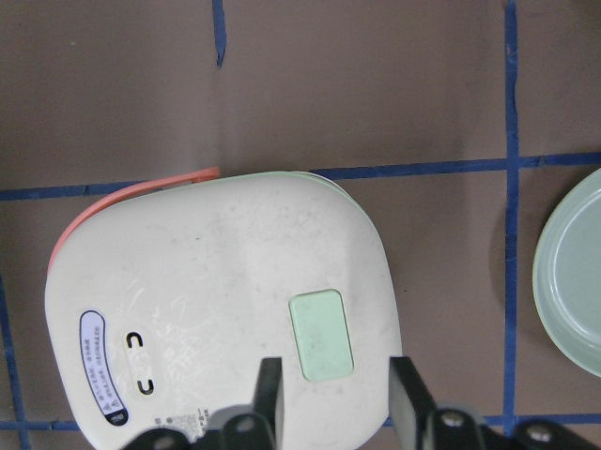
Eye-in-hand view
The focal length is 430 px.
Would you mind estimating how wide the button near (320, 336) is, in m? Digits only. 0.026
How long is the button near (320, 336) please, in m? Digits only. 0.046
